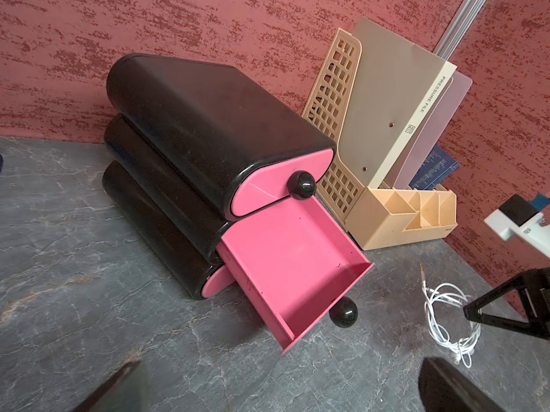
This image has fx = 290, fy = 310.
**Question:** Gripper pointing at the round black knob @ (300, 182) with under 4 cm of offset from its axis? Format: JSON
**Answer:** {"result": true}

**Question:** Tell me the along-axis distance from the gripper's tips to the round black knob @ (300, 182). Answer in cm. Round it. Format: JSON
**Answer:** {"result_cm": 21}

